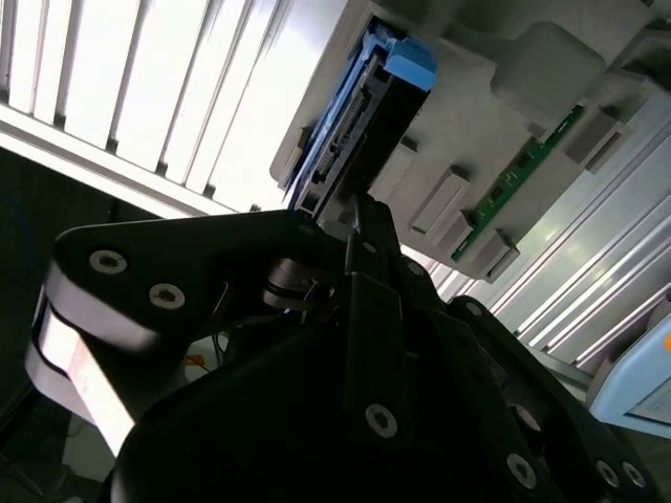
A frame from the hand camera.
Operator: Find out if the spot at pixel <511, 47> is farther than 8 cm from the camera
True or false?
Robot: true
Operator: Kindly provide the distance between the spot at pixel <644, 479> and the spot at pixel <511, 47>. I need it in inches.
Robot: approx 5.5 in
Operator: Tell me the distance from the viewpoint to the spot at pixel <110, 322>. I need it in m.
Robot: 0.070 m or so.
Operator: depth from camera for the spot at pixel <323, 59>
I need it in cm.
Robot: It's roughly 27.4 cm from the lens.
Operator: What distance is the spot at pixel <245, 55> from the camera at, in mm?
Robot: Maybe 278 mm.
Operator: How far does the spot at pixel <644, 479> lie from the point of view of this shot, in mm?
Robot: Close to 86 mm.
